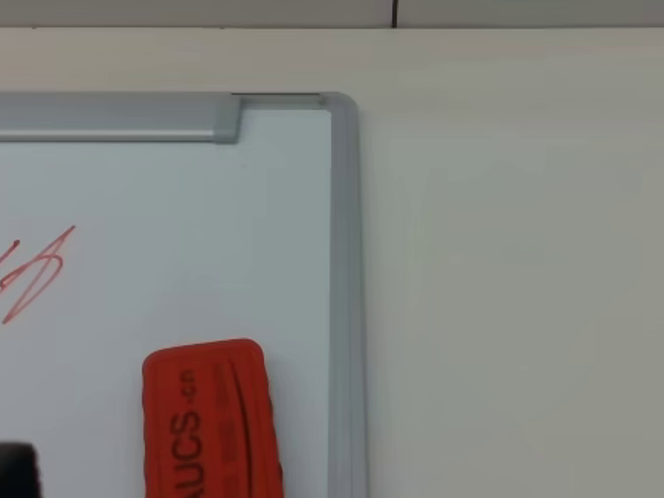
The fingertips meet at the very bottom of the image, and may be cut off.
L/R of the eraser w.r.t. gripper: left
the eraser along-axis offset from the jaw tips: 21.7 cm
